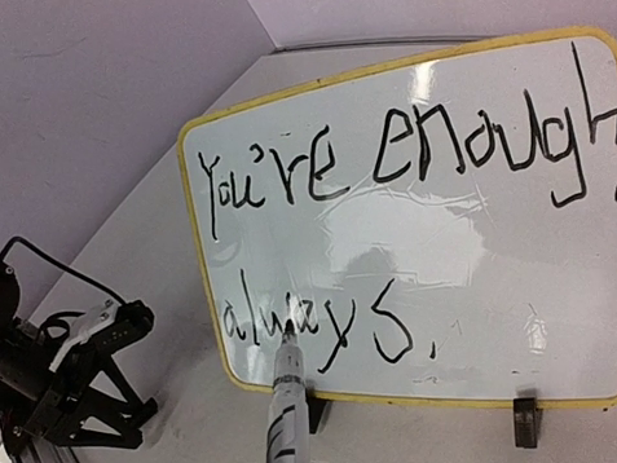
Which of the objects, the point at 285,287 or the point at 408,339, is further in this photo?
the point at 285,287

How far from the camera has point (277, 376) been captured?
0.367 ft

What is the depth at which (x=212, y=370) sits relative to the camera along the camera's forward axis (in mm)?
397

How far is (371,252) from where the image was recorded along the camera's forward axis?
26.3cm

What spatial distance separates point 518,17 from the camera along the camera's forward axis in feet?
1.735

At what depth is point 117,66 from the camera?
26.90 inches

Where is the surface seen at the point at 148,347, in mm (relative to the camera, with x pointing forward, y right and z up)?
(457, -176, -126)

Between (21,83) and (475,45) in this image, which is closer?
(475,45)

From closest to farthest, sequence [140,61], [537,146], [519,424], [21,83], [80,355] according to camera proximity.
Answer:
1. [537,146]
2. [519,424]
3. [80,355]
4. [21,83]
5. [140,61]

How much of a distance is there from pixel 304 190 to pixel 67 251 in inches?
23.32

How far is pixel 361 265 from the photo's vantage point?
0.269 m

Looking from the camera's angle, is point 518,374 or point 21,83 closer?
point 518,374

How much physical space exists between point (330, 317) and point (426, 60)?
16.9cm

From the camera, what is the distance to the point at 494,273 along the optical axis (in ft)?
0.755

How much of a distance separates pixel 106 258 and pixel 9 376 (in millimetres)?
361

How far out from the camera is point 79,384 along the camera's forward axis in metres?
0.318

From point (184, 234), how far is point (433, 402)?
1.310ft

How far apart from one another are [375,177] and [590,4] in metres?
0.453

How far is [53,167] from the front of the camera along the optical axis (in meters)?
0.647

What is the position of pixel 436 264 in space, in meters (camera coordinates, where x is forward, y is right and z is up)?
(0.246, 0.073, -0.018)

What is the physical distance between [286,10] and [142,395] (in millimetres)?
728

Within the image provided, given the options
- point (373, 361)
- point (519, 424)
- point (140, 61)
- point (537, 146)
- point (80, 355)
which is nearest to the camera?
point (537, 146)

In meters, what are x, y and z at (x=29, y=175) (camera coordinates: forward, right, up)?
(0.621, -0.450, 0.097)
